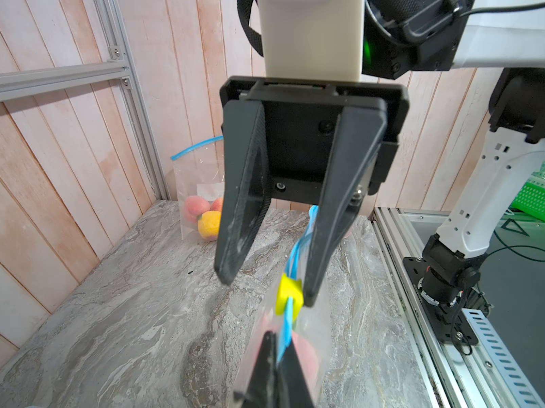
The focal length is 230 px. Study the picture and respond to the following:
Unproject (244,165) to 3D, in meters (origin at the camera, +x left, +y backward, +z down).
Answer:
(0.013, -0.109, -0.017)

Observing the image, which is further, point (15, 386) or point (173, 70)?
point (173, 70)

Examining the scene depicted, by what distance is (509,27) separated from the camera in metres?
0.201

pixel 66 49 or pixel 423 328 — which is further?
pixel 66 49

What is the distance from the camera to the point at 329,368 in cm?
37.6

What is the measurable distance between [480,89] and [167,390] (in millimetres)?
885

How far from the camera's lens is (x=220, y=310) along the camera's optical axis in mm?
463

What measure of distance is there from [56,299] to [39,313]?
0.033 m

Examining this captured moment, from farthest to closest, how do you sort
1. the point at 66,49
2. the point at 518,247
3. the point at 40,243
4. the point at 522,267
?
the point at 518,247 > the point at 522,267 > the point at 66,49 > the point at 40,243

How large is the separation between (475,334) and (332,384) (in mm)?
289

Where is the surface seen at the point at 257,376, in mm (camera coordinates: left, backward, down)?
(5, -67, 48)

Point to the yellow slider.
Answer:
(287,294)

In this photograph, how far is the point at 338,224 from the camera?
0.334ft

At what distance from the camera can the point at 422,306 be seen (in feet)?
1.501

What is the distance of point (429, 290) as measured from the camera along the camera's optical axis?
455mm

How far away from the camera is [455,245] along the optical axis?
1.275ft

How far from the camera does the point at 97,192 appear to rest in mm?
552

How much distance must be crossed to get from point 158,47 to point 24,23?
0.760 ft
